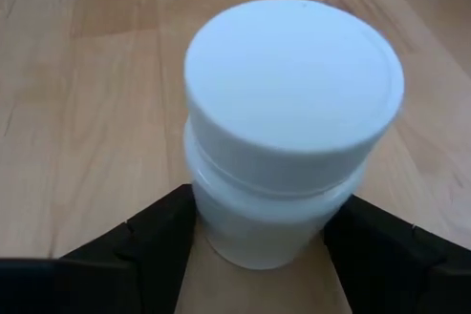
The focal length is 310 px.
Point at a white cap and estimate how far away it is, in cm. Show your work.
Location: (294, 74)
Endpoints: (188, 107), (403, 84)
Apparent span = √((403 − 188)² + (107 − 84)²) = 216 px
Real span ≈ 3.9 cm
Depth = focal length × real span ÷ apparent span = 310 × 3.9 ÷ 216 = 5.6 cm
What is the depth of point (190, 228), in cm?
9.7
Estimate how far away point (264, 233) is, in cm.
7.3
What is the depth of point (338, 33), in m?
0.062
